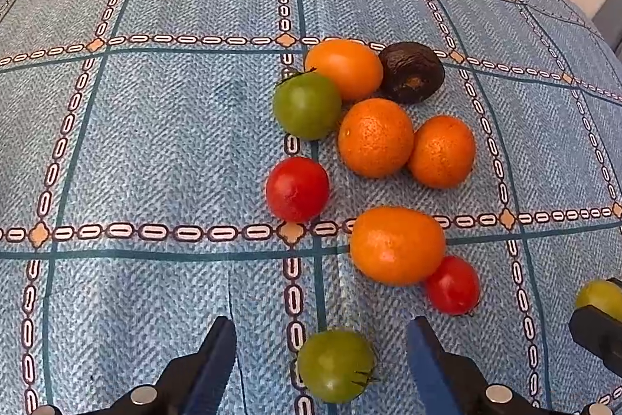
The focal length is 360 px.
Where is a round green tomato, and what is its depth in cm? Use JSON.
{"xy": [333, 362], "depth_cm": 13.1}
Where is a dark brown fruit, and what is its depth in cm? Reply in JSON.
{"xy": [412, 66], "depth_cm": 18.4}
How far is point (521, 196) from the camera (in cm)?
20.3
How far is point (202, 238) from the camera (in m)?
0.158
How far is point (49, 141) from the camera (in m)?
0.155
